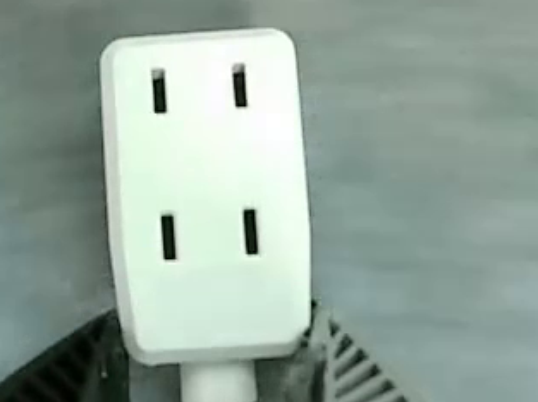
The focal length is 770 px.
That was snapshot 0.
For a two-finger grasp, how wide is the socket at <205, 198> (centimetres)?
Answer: Around 3.1 centimeters across.
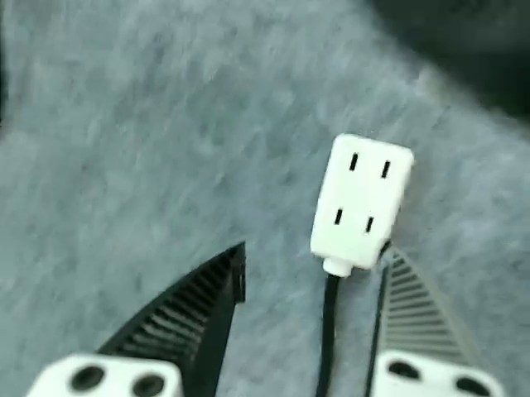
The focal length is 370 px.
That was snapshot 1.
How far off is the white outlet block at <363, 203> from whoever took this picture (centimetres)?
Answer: 13.9 centimeters or so.
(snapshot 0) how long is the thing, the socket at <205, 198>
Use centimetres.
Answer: My estimate is 5.1 centimeters.
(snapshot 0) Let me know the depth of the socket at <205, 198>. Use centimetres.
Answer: Looks like 12.1 centimeters.
